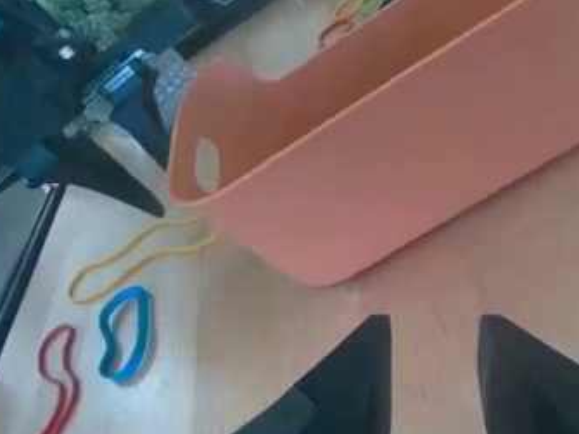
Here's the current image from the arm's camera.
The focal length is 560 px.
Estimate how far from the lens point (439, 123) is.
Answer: Estimated at 7.9 in.
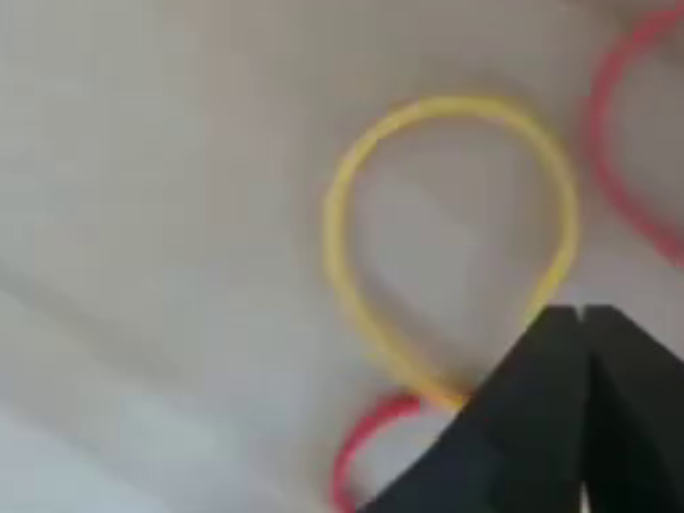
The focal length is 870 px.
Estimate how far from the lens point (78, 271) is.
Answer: Estimated at 5.3 in.
